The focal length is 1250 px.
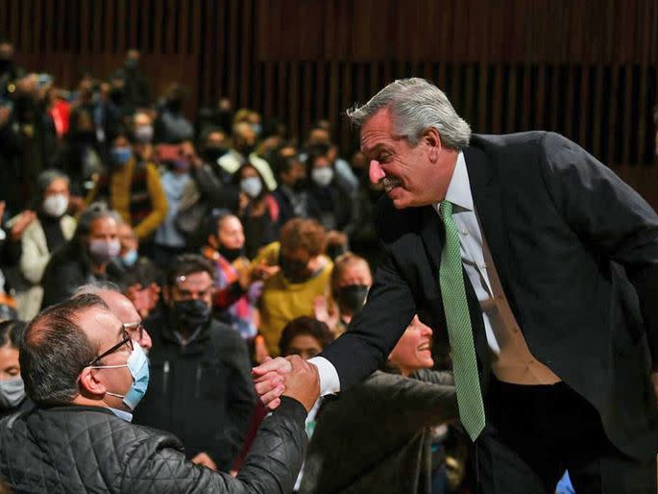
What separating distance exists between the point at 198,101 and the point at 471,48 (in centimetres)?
401

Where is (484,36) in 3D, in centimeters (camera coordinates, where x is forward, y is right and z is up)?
(977, 121, 164)

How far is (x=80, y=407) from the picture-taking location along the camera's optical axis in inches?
97.7

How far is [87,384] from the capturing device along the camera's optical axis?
2543 mm

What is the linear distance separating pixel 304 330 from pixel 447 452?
1.10 m

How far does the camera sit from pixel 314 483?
3551 mm

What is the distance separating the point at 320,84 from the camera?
11.8m

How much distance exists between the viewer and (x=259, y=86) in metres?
12.5

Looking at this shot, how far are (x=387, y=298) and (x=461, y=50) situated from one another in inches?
291

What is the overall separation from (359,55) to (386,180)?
8616 mm

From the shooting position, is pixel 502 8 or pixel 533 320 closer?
pixel 533 320

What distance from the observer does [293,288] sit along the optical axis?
239 inches

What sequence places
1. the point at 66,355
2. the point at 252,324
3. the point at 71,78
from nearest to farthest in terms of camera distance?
the point at 66,355, the point at 252,324, the point at 71,78

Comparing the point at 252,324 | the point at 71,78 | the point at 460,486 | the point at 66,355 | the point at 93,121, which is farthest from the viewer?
the point at 71,78

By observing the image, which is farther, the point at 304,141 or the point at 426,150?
the point at 304,141

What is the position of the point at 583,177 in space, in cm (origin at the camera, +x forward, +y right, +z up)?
(267, 54, 15)

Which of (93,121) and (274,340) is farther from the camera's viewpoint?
(93,121)

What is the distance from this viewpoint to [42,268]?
661cm

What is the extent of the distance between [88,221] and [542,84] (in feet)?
16.4

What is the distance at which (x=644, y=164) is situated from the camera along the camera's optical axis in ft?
31.4

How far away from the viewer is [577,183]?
2668 millimetres

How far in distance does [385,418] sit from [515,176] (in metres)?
0.96

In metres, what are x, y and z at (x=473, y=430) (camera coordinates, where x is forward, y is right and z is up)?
(2.91, 0.33, -0.42)
